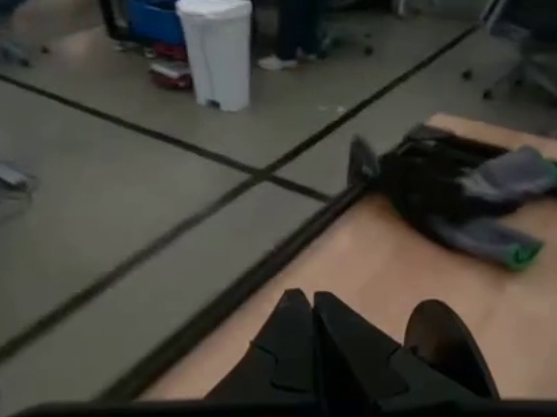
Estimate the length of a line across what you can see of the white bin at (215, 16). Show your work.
True span: about 37.0 cm
Opposite edges: (188, 52), (249, 53)
Apparent span = sqrt((249 - 188)^2 + (53 - 52)^2) = 61 px
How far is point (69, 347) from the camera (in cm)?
137.5
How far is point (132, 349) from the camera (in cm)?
135.9
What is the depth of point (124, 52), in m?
3.80
